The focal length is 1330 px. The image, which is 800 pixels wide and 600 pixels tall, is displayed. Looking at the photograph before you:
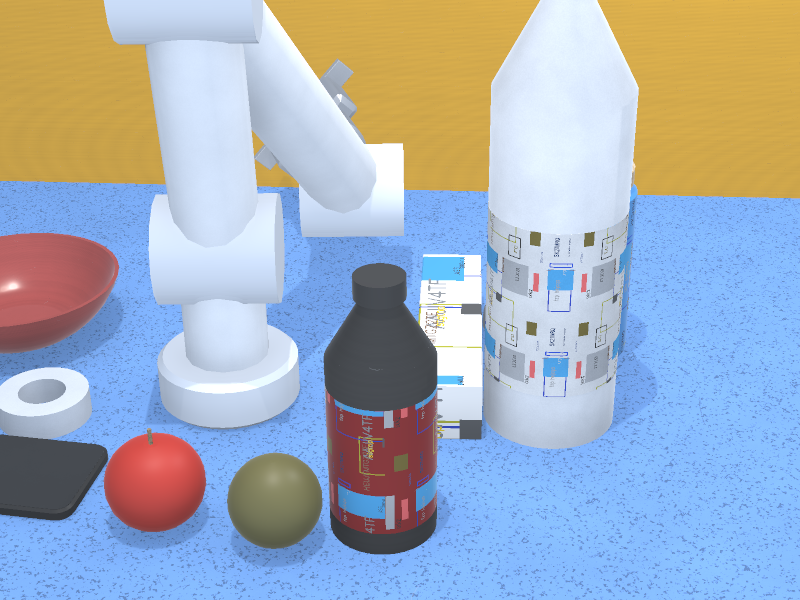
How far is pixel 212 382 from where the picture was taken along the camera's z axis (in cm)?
88.0

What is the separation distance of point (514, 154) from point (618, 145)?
6.1 centimetres

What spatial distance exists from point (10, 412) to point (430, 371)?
311 millimetres

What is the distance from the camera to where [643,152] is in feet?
4.51

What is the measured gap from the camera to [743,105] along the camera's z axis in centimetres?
134.3

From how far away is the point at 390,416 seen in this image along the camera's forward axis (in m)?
0.73

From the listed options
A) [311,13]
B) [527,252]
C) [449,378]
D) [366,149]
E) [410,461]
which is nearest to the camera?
[410,461]

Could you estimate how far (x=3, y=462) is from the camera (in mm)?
848

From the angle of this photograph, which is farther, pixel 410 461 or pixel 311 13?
pixel 311 13

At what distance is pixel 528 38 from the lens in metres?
0.77

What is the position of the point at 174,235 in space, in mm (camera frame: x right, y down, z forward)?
(-143, -41, 844)

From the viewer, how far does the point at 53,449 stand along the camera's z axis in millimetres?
860

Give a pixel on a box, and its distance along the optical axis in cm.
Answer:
(455, 340), 91.2 cm

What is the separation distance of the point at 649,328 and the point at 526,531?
270mm

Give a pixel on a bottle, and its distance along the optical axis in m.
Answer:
[381, 419], 0.732 m

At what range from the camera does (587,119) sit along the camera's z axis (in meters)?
0.76

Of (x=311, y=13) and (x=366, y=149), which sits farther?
(x=311, y=13)

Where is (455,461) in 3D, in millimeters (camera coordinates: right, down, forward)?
(36, 104, 858)

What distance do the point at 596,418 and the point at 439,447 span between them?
104 millimetres
